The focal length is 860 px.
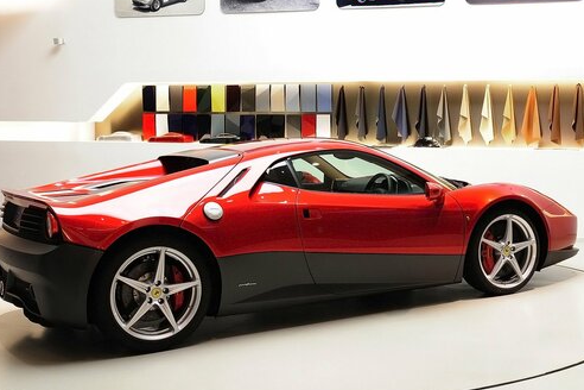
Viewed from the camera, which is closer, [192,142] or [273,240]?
[273,240]

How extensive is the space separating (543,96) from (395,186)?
15.5 ft

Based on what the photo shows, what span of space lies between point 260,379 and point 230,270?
2.79 feet

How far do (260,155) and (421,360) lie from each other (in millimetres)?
1583

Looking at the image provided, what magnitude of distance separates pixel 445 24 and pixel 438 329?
5.19 meters

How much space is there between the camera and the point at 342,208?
5.23 meters

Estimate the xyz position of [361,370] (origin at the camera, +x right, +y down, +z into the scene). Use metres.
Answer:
(0.34, 0.87, 4.29)

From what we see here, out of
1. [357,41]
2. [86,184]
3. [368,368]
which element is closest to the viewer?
[368,368]

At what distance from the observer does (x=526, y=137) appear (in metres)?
9.59

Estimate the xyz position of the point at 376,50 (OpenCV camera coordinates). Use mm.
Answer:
(952, -1618, 9674)

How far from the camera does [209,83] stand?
10.4 m

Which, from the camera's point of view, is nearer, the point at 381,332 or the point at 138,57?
the point at 381,332

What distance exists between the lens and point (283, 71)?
993cm

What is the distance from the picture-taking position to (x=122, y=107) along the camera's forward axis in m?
11.2

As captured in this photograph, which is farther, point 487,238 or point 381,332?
point 487,238

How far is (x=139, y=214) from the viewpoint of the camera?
4598 millimetres

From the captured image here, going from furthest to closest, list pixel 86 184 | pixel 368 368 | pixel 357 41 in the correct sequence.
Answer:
1. pixel 357 41
2. pixel 86 184
3. pixel 368 368

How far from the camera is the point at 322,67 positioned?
32.3 ft

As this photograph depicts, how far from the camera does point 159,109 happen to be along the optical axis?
10.7m

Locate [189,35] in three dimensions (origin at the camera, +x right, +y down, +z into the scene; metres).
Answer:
(-1.22, -1.90, 10.24)

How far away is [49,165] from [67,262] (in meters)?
6.15

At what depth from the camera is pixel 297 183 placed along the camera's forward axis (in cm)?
519

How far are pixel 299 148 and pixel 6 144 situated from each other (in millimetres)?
6212
